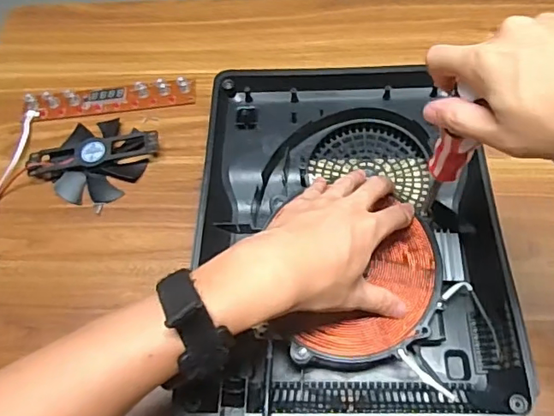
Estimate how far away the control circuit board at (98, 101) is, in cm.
62.1
